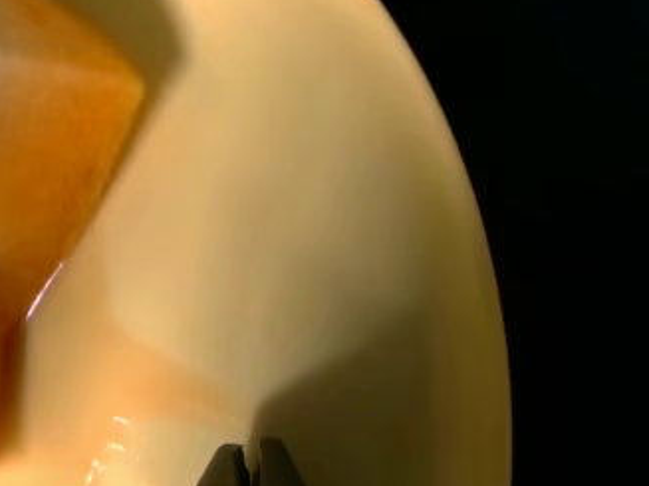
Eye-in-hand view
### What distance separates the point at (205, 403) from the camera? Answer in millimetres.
99 millimeters

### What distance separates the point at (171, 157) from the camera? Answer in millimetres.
105 millimeters

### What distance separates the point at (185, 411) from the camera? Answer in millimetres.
100 millimeters

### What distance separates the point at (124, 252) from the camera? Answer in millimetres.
107 millimeters

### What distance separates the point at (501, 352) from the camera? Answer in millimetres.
87 millimeters

